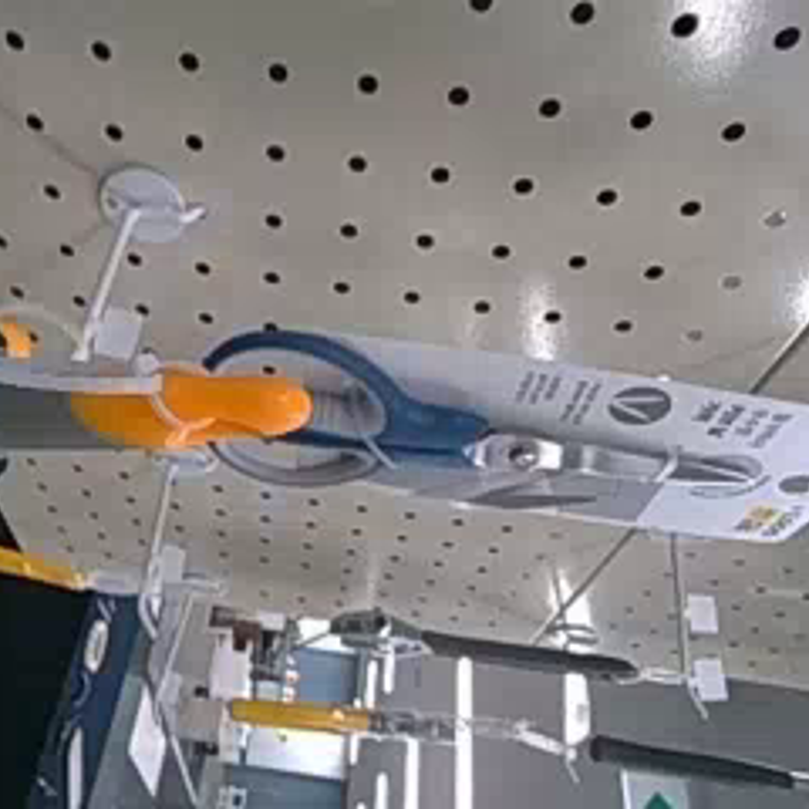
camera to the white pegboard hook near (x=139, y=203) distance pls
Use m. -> 0.276 metres.
